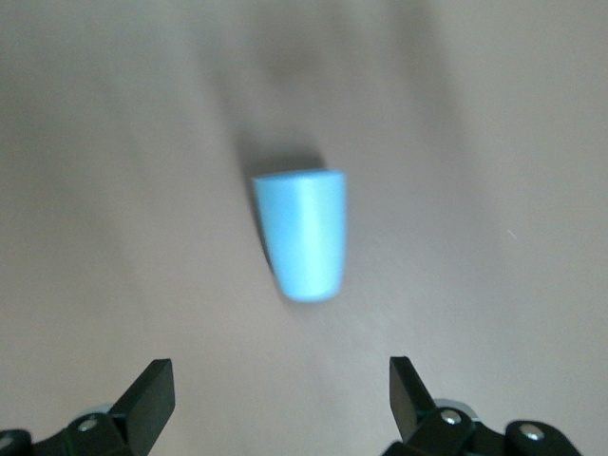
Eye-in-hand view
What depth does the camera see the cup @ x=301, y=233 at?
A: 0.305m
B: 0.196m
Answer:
A
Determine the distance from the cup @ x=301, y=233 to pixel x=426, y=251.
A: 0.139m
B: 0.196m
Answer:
A
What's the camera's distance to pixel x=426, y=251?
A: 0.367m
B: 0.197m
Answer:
A
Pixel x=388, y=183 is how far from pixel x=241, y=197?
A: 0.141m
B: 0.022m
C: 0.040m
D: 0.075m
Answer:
A
